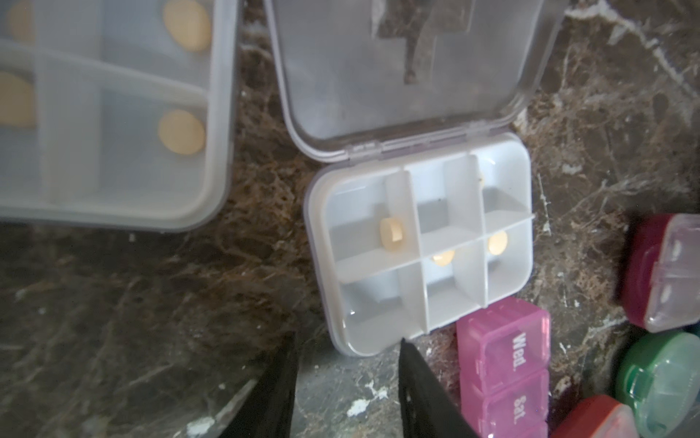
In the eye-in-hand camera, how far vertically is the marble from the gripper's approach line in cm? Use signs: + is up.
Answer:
2.4
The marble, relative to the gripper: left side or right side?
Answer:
left
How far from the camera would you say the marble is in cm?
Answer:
8.0
